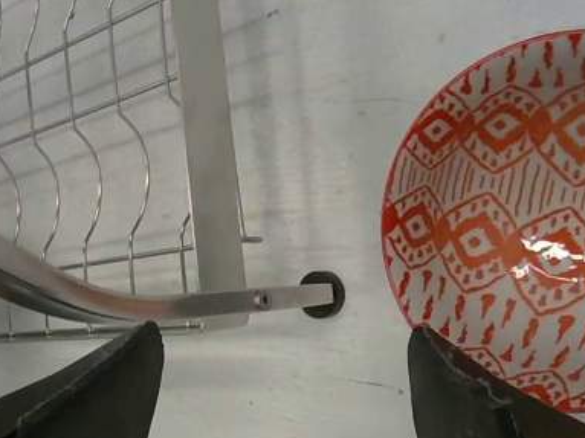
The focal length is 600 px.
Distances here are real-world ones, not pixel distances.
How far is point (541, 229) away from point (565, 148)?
0.103 ft

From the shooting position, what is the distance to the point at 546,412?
0.089 metres

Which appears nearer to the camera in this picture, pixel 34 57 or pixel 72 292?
pixel 72 292

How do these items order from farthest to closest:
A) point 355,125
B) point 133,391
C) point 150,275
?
1. point 150,275
2. point 355,125
3. point 133,391

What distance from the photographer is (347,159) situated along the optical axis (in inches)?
11.47

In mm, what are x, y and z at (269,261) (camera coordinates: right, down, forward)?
(-12, 23, 316)

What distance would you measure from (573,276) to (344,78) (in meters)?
0.141

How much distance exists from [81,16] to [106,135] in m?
0.085

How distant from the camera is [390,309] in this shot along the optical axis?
0.274 m

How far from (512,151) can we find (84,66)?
29.7 cm

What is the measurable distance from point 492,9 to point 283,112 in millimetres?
111

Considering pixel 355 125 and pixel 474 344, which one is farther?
pixel 355 125

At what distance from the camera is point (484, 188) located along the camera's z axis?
234 mm

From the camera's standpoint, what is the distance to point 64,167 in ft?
1.380

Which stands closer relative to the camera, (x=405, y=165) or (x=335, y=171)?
(x=405, y=165)

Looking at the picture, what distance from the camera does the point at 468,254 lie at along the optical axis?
0.767ft

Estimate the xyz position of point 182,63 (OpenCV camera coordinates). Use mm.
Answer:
(-44, -63, 250)

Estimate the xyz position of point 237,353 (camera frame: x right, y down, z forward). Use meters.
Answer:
(-0.030, 0.074, 0.326)

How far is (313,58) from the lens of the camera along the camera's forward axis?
305 mm

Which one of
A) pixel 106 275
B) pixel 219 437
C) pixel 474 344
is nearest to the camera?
pixel 474 344

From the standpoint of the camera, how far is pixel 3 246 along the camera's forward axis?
6.15 inches

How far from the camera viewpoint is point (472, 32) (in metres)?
0.259

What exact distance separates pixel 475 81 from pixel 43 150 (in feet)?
1.096
